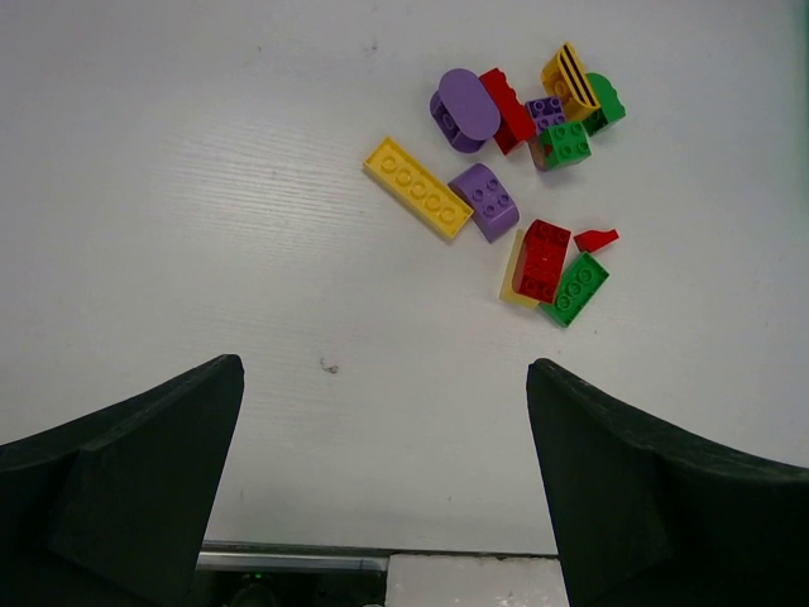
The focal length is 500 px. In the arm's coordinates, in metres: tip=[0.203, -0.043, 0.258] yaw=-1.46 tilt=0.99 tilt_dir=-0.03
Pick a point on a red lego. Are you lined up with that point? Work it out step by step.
Red lego: pixel (518, 127)
Going straight down, the gripper lands at: (332, 359)
Offset right in the picture: about 0.146 m
Offset up in the picture: about 0.188 m
Picture right, in the arm's axes = (cos(yaw), sin(yaw)) = (cos(-1.46), sin(-1.46)) = (0.111, -0.994)
Picture up, in the arm's axes = (-sin(yaw), cos(yaw)) = (0.994, 0.111)
Move = offset right * picture right + offset up * picture up = 0.146 * (0.111, -0.994) + 0.188 * (0.994, 0.111) = (0.203, -0.124) m
Goal = tip + move = (0.203, -0.043) + (0.203, -0.124) = (0.406, -0.167) m
Distance to move = sqrt(0.203^2 + (-0.124)^2) = 0.238 m
Lined up (within 0.02 m)? 0.238 >= 0.02, so no
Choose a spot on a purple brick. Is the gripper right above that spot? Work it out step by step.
Purple brick: pixel (496, 215)
Going straight down, the gripper lands at: (332, 359)
Offset right in the picture: about 0.130 m
Offset up in the picture: about 0.117 m
Picture right, in the arm's axes = (cos(yaw), sin(yaw)) = (cos(-1.46), sin(-1.46)) = (0.111, -0.994)
Picture up, in the arm's axes = (-sin(yaw), cos(yaw)) = (0.994, 0.111)
Move = offset right * picture right + offset up * picture up = 0.130 * (0.111, -0.994) + 0.117 * (0.994, 0.111) = (0.131, -0.116) m
Goal = tip + move = (0.203, -0.043) + (0.131, -0.116) = (0.334, -0.159) m
Distance to move = sqrt(0.131^2 + (-0.116)^2) = 0.175 m
Lined up (within 0.02 m)? 0.175 >= 0.02, so no
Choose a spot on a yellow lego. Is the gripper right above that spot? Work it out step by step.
Yellow lego: pixel (397, 171)
Going straight down, the gripper lands at: (332, 359)
Offset right in the picture: about 0.049 m
Offset up in the picture: about 0.152 m
Picture right, in the arm's axes = (cos(yaw), sin(yaw)) = (cos(-1.46), sin(-1.46)) = (0.111, -0.994)
Picture up, in the arm's axes = (-sin(yaw), cos(yaw)) = (0.994, 0.111)
Move = offset right * picture right + offset up * picture up = 0.049 * (0.111, -0.994) + 0.152 * (0.994, 0.111) = (0.157, -0.032) m
Goal = tip + move = (0.203, -0.043) + (0.157, -0.032) = (0.360, -0.075) m
Distance to move = sqrt(0.157^2 + (-0.032)^2) = 0.160 m
Lined up (within 0.02 m)? 0.160 >= 0.02, so no
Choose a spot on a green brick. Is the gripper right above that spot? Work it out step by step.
Green brick: pixel (583, 278)
Going straight down, the gripper lands at: (332, 359)
Offset right in the picture: about 0.213 m
Offset up in the picture: about 0.069 m
Picture right, in the arm's axes = (cos(yaw), sin(yaw)) = (cos(-1.46), sin(-1.46)) = (0.111, -0.994)
Picture up, in the arm's axes = (-sin(yaw), cos(yaw)) = (0.994, 0.111)
Move = offset right * picture right + offset up * picture up = 0.213 * (0.111, -0.994) + 0.069 * (0.994, 0.111) = (0.092, -0.204) m
Goal = tip + move = (0.203, -0.043) + (0.092, -0.204) = (0.295, -0.247) m
Distance to move = sqrt(0.092^2 + (-0.204)^2) = 0.224 m
Lined up (within 0.02 m)? 0.224 >= 0.02, so no
